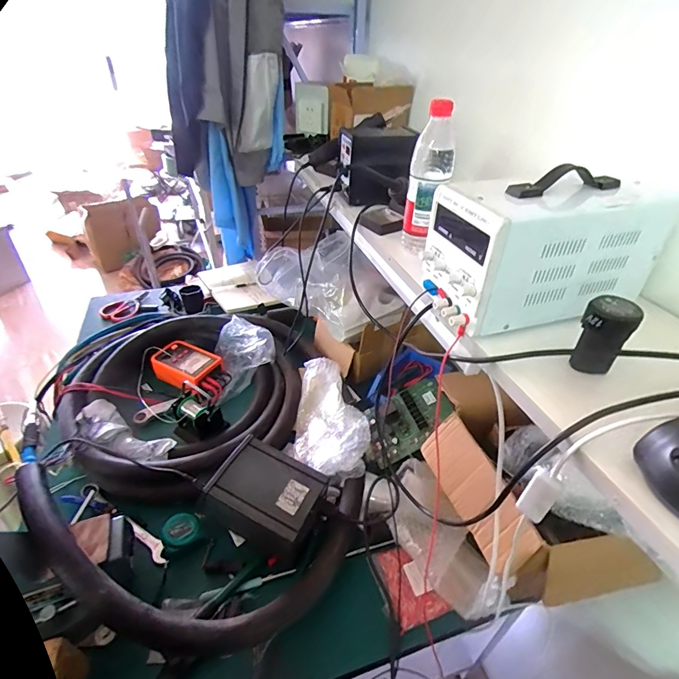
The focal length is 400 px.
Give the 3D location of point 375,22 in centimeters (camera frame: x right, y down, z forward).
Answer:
(12.0, -107.9, 135.4)

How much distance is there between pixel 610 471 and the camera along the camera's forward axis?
0.353m

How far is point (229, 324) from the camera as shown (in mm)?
1045

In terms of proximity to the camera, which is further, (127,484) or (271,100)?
(271,100)

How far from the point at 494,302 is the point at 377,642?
0.528m

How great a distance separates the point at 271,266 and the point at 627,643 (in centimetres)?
103.4

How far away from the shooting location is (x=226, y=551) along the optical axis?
2.304 feet

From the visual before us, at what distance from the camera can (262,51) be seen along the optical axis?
1152mm

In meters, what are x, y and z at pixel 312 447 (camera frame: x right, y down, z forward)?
(-0.055, 0.220, 0.820)

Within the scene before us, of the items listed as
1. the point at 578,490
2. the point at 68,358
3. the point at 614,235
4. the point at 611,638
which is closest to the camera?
the point at 614,235

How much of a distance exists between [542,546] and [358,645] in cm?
30.1

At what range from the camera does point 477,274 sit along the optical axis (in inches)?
17.69

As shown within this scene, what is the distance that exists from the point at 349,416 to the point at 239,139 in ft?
3.007

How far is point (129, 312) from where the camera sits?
135.6 centimetres

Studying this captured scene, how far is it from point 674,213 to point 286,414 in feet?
2.456

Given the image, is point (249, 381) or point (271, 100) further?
point (271, 100)

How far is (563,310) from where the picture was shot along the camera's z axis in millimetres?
504

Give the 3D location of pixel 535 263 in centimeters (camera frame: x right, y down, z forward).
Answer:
(21.7, -8.4, 44.7)

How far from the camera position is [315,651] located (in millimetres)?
577

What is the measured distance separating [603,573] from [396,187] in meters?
0.695

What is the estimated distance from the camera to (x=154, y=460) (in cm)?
79.8

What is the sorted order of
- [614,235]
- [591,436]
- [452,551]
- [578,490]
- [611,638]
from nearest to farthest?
[591,436] → [614,235] → [578,490] → [452,551] → [611,638]

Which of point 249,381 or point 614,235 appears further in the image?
point 249,381
